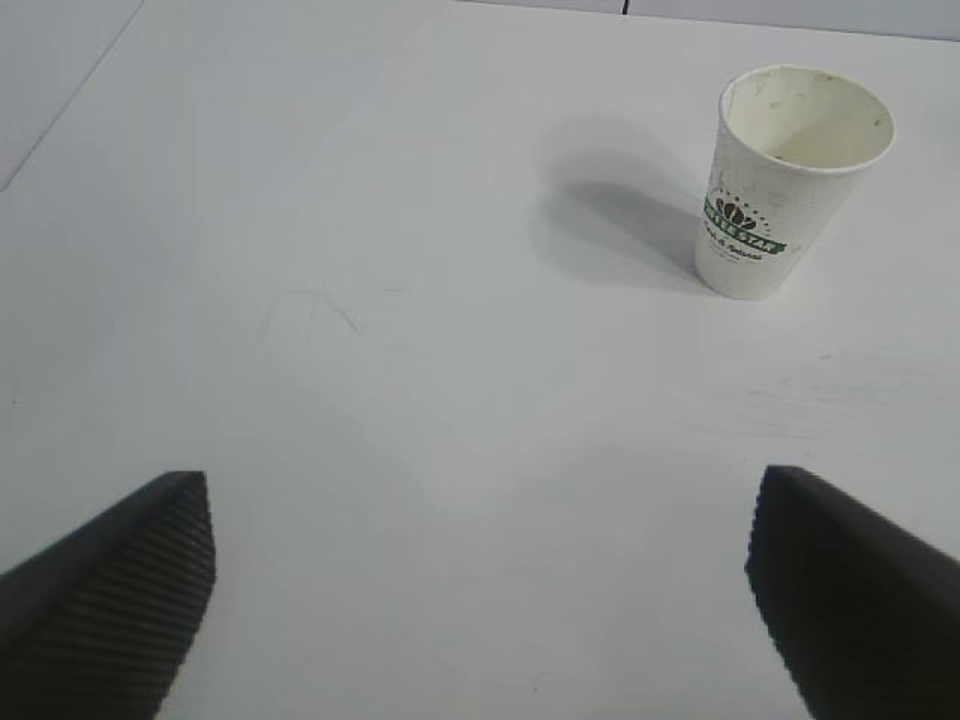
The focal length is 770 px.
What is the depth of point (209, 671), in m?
0.349
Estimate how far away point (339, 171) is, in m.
0.547
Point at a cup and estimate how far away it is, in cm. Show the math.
Position in the image: (801, 134)
Edges: (719, 132), (829, 220)
Apparent size = √((829 - 719)² + (220 - 132)²) = 141 px
Real size ≈ 7.7 cm
Depth = focal length × real size / apparent size = 770 × 7.7 / 141 = 42.0 cm
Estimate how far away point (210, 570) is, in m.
0.123
